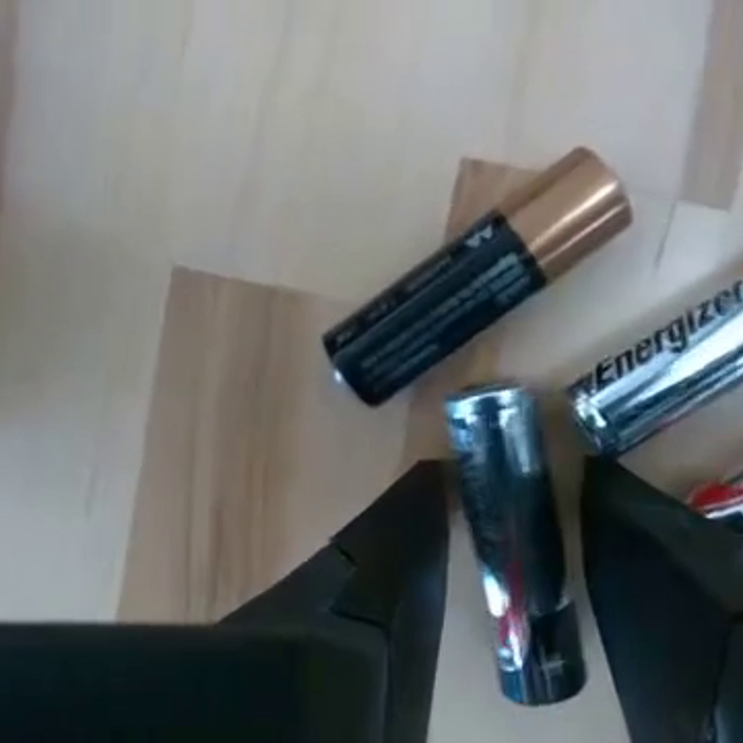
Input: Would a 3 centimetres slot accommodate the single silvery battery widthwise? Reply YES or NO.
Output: YES
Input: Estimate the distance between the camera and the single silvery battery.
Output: 8.9 centimetres
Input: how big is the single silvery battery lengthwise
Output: 4.5 centimetres
